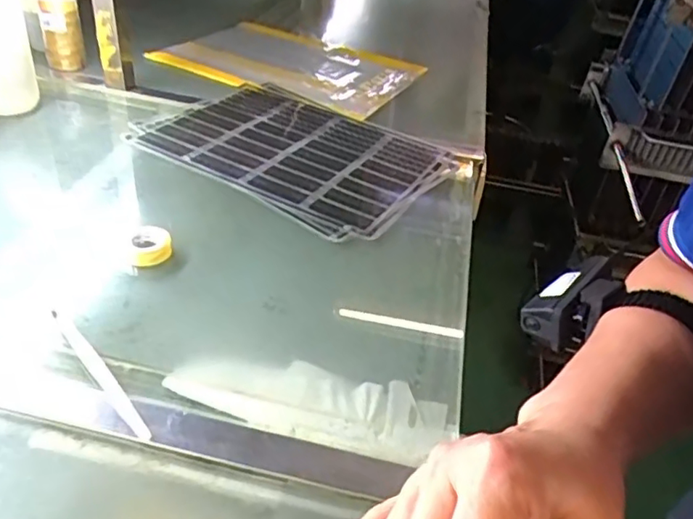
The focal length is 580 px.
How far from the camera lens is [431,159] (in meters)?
0.74

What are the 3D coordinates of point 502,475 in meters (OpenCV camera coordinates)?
(0.051, 0.070, 0.188)

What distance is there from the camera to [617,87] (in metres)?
1.29

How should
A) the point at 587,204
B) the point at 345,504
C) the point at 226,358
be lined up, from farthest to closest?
the point at 587,204
the point at 226,358
the point at 345,504

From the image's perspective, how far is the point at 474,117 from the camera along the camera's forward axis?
0.86 m

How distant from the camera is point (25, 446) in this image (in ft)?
1.19

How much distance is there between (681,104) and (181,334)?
957 mm

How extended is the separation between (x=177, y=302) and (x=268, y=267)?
0.09 metres

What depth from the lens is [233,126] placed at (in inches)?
29.96

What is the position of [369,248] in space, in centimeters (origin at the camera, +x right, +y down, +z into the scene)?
(2.3, -1.0, 57.4)

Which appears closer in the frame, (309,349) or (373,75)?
(309,349)

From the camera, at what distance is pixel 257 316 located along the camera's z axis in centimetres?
48.4

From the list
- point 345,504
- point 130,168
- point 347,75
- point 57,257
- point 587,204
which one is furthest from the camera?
point 587,204

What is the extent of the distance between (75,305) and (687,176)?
1.06 m

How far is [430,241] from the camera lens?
603mm

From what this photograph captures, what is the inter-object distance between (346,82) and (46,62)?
1.502 ft

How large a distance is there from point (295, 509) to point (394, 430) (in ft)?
0.30

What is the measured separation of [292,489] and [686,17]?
1.00 metres

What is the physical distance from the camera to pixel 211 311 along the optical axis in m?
0.48

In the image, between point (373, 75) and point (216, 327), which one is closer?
point (216, 327)

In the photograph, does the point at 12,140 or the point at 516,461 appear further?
the point at 12,140

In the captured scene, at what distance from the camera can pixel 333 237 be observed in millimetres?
581

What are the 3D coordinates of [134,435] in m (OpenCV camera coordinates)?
(-0.137, 0.113, 0.373)
